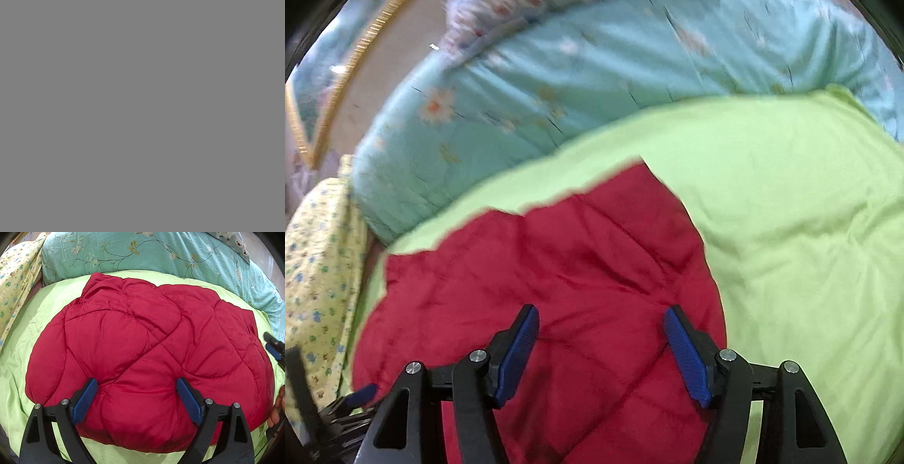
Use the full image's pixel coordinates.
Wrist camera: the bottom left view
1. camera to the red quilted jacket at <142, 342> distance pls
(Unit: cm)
11.6
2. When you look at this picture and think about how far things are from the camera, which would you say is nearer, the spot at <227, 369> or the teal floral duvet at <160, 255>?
spot at <227, 369>
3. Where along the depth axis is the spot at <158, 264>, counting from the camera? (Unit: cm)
35.5
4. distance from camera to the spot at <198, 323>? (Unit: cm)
12.5
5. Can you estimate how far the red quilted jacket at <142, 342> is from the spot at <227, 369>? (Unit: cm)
10.5
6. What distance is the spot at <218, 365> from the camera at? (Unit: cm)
9.7
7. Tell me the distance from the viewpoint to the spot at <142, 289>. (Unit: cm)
17.2
